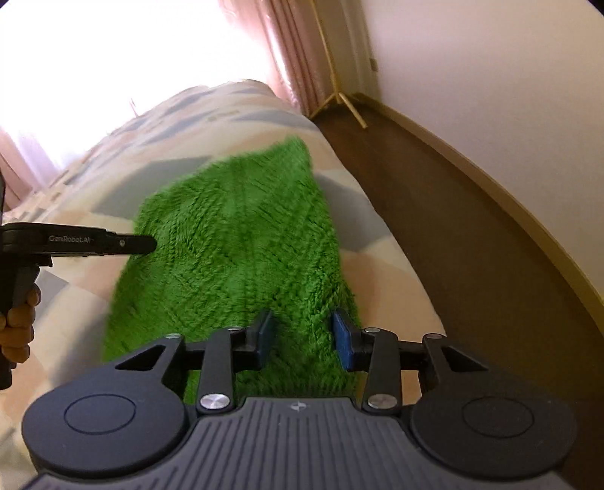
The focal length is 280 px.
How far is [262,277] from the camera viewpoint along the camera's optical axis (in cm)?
17.3

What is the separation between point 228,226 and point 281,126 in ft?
0.916

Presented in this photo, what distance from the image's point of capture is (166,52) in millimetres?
1261

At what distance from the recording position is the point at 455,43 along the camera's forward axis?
73.1 centimetres

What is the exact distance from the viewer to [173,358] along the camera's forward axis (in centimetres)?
7.4

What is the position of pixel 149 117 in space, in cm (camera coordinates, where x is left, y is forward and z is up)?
(59.9, 90.7, 55.4)

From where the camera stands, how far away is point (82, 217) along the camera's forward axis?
0.393 metres

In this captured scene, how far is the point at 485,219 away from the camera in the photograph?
921mm

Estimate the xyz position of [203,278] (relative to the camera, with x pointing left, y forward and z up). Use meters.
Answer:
(0.067, 0.189, -0.015)

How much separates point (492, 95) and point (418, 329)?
40.04 inches

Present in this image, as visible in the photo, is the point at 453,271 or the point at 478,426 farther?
the point at 453,271

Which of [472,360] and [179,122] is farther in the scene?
[179,122]

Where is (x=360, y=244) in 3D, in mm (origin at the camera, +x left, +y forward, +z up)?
(-54, 251, 11)

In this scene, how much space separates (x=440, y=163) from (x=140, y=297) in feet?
4.440

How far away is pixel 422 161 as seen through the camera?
4.008 ft

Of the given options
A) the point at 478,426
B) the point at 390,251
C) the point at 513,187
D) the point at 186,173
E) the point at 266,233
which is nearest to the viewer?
the point at 478,426

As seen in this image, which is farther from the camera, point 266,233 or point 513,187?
point 513,187

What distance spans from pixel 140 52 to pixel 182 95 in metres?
0.866

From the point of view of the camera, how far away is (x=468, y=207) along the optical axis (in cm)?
97.9

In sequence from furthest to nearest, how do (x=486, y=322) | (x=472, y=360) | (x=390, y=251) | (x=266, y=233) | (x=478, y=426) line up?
(x=486, y=322)
(x=390, y=251)
(x=266, y=233)
(x=472, y=360)
(x=478, y=426)

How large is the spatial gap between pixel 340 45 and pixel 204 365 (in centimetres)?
199.6

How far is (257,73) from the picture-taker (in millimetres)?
1522

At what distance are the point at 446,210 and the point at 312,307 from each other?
1.051m
